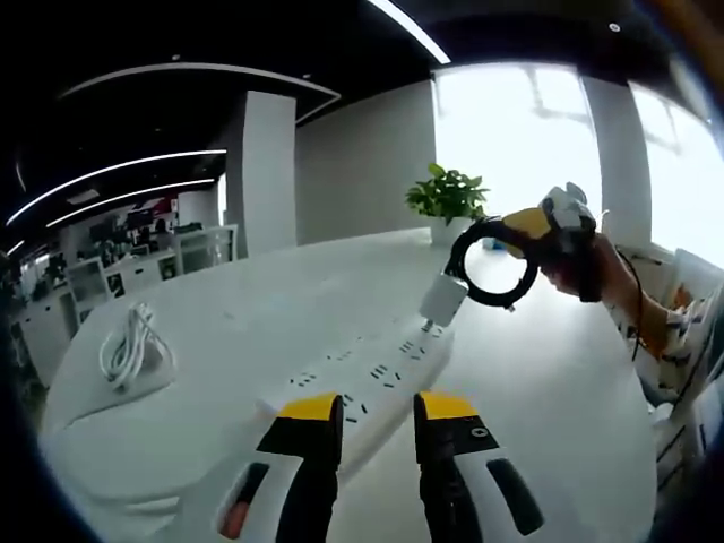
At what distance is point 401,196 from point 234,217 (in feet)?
6.56

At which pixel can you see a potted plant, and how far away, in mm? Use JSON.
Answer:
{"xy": [447, 198], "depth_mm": 895}

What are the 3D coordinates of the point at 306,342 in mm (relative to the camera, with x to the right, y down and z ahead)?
(-82, 72, 283)

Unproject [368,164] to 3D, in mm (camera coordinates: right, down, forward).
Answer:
(-49, -1468, 2696)

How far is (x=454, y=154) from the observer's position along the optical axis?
205.8cm

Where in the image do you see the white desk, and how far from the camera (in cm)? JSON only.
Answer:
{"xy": [566, 385], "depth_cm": 17.1}

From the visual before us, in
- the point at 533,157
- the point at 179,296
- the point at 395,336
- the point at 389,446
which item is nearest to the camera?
the point at 389,446

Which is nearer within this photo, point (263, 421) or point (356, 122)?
point (263, 421)

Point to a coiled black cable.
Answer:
(494, 263)

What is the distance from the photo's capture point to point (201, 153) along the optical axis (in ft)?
10.42

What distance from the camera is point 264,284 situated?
1.718 feet

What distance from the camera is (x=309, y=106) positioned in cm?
273.3

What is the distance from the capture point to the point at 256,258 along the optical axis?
2.797ft

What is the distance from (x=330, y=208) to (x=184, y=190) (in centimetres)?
387.2

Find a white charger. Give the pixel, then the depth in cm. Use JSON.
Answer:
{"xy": [444, 300], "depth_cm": 22.3}

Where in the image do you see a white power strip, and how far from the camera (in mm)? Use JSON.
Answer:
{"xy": [379, 368], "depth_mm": 192}

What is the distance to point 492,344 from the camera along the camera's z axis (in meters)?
0.26

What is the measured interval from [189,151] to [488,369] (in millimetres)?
5309

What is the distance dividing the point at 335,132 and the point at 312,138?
492 mm

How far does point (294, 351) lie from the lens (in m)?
0.27

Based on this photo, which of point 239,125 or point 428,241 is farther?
point 239,125

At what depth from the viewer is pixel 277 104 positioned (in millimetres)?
2216
